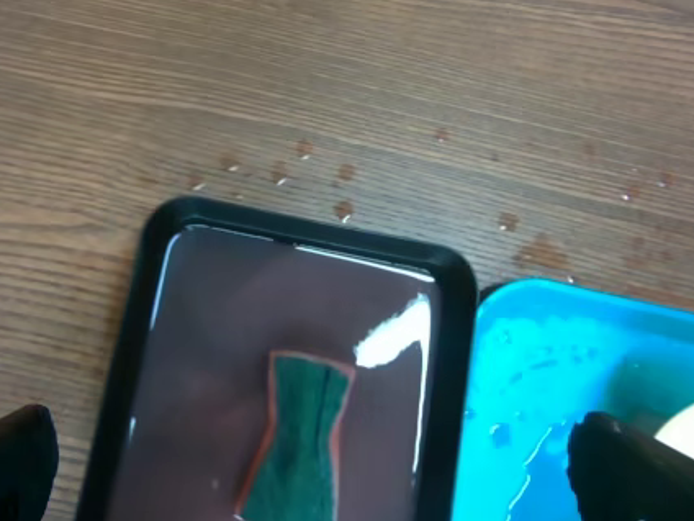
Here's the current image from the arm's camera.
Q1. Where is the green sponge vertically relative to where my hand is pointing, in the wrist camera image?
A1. down: 6.5 inches

